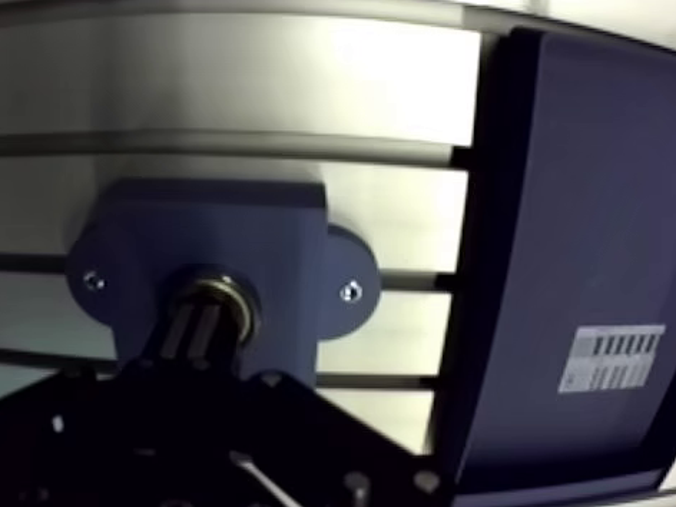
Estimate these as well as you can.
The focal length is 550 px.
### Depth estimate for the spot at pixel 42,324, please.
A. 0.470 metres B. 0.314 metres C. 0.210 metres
C

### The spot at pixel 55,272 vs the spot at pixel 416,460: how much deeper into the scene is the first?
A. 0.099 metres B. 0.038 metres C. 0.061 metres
A

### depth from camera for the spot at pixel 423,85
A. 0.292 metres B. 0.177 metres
B

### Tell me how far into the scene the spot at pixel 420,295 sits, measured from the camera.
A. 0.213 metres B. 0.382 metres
A

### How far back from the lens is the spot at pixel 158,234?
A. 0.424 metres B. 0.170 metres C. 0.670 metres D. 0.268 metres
B

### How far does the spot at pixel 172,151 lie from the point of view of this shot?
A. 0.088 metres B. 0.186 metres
B

